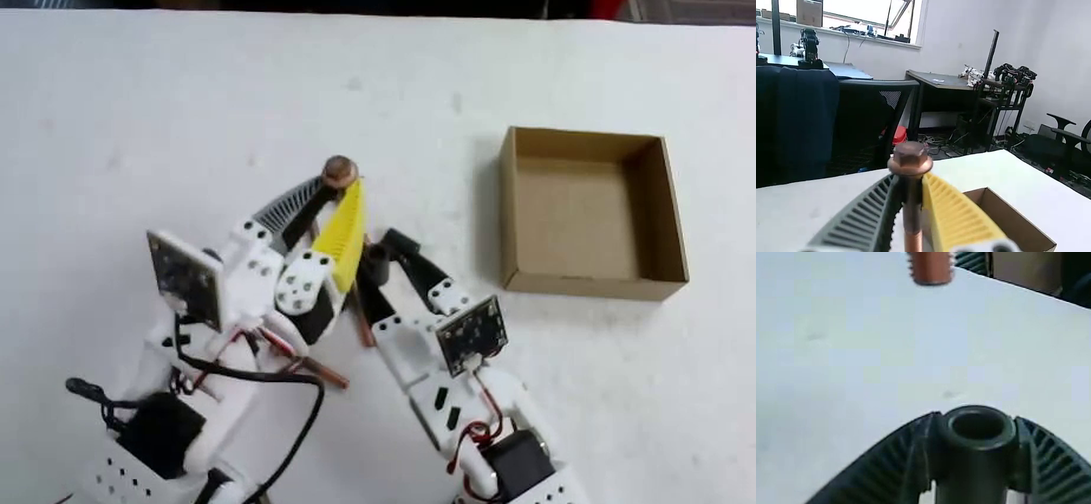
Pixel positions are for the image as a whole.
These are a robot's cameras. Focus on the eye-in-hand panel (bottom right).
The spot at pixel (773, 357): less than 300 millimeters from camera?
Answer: no
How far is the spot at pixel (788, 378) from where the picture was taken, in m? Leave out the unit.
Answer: 0.366
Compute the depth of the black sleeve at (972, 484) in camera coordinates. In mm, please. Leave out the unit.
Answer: 121
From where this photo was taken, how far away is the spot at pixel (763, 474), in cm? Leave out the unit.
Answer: 29.4
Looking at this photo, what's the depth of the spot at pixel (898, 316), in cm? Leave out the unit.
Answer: 44.1
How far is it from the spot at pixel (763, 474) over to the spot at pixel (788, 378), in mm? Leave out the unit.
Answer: 90
